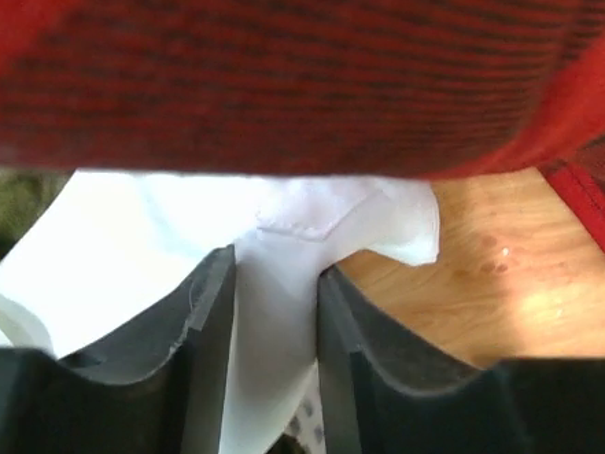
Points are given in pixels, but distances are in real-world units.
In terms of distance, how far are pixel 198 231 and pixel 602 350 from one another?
15.1cm

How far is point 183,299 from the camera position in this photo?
105 mm

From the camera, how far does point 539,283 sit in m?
0.20

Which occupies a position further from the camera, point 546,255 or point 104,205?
point 546,255

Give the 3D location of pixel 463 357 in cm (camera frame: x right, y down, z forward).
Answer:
(6.7, 5.5, 23.1)

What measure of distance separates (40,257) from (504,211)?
0.16 m

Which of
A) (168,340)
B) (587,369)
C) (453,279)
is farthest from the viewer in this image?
(453,279)

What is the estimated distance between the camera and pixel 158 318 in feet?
0.31

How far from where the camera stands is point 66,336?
146 millimetres

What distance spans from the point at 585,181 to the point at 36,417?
0.19 meters

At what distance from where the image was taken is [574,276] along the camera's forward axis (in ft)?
0.65

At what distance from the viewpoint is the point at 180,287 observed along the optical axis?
0.11m

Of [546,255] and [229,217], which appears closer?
[229,217]

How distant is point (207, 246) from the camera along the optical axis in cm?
15.3

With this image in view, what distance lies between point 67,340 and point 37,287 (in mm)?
17

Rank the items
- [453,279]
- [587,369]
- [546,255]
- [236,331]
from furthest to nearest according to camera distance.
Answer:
1. [453,279]
2. [546,255]
3. [236,331]
4. [587,369]

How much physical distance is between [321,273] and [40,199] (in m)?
0.09

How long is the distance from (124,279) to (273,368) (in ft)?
0.17

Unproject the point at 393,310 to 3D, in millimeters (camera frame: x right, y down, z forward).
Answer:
(40, 37, 246)

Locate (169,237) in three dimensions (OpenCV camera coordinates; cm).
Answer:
(-3.9, 0.3, 15.7)

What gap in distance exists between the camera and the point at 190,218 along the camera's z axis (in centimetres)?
15.5

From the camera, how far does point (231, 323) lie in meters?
0.12

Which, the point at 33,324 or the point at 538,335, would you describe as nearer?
the point at 33,324
